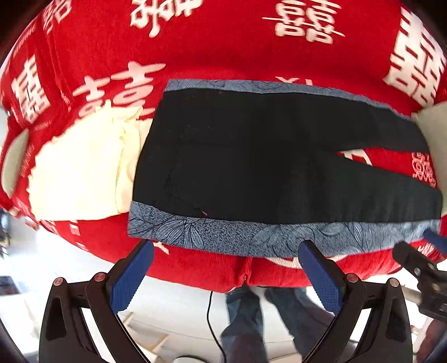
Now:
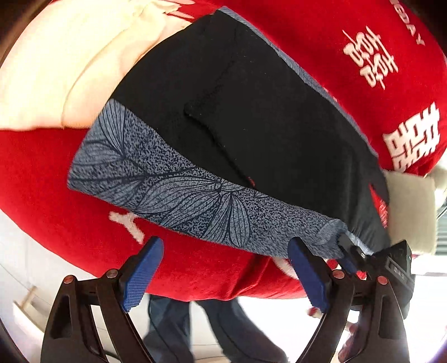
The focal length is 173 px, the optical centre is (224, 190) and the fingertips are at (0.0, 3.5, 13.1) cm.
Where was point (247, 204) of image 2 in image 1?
[198, 229]
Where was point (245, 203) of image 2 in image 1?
[197, 228]
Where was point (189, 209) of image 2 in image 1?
[173, 236]
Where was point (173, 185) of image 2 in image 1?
[165, 227]
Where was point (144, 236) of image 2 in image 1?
[168, 250]
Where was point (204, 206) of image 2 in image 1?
[178, 233]
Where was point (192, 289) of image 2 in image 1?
[206, 279]
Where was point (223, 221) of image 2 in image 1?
[188, 238]
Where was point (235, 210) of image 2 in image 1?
[192, 233]
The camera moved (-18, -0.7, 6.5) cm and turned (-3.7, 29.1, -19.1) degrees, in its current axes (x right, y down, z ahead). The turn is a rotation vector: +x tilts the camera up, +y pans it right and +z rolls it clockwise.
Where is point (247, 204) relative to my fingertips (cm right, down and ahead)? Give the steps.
Match in image 1: (198, 229)
Lens distortion: small
With the camera's turn undone = (198, 229) rotated by (3.7, -29.1, 19.1) degrees = (79, 196)
Disparity in x = 79 − 247 = -168 px
Pixels from centre = 79 − 224 = -145 px
Depth = (focal length × move right − pixels from centre × move ahead) / disparity = (173 × (-18) − (-145) × 6.5) / (-168) = (-3114 − (-942.5)) / (-168) = -2171.5 / (-168) = 12.9 cm
Right of the camera = (x − centre x) × depth / focal length = (247 − 224) × 12.9 / 173 = 1.7 cm
Down from the camera = (y − centre y) × depth / focal length = (204 − 190) × 12.9 / 173 = 1.0 cm
Offset = (right, down, depth) − fingertips = (1.7, 1.0, 12.9) − (0.0, 3.5, 13.1) = (1.7, -2.5, -0.2) cm
Between the fingers? no
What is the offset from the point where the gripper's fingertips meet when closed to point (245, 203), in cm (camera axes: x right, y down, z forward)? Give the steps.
Match in image 1: (197, 228)
Lens distortion: small
With the camera's turn undone = (197, 228) rotated by (3.7, -29.1, 19.1) degrees = (78, 194)
Disparity in x = 78 − 245 = -167 px
Pixels from centre = 78 − 224 = -146 px
Depth = (focal length × move right − pixels from centre × move ahead) / disparity = (173 × (-18) − (-146) × 6.5) / (-167) = (-3114 − (-949)) / (-167) = -2165 / (-167) = 13.0 cm
Right of the camera = (x − centre x) × depth / focal length = (245 − 224) × 13.0 / 173 = 1.6 cm
Down from the camera = (y − centre y) × depth / focal length = (203 − 190) × 13.0 / 173 = 1.0 cm
Offset = (right, down, depth) − fingertips = (1.6, 1.0, 13.0) − (0.0, 3.5, 13.1) = (1.6, -2.5, -0.1) cm
Between the fingers? no
